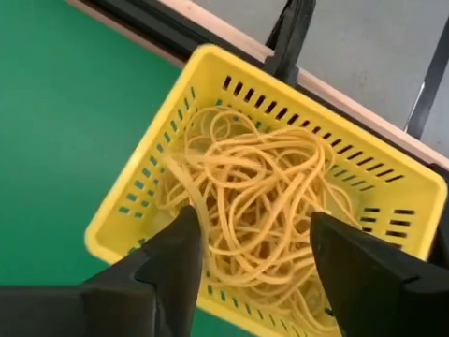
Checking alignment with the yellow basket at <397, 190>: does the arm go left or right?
right
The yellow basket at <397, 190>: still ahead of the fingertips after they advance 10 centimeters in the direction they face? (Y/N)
N
